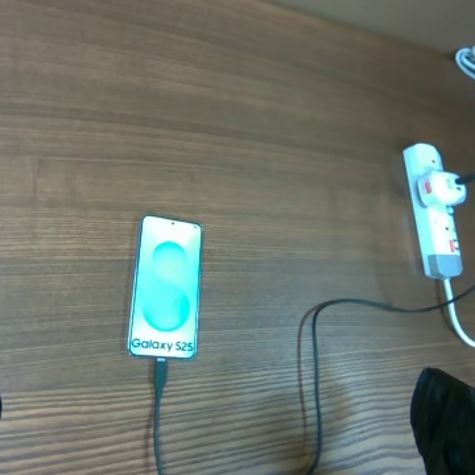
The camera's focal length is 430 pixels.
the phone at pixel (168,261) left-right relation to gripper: Left
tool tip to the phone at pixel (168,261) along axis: 32.2 centimeters
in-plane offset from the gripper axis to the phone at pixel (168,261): 4.6 centimeters left, 14.8 centimeters down
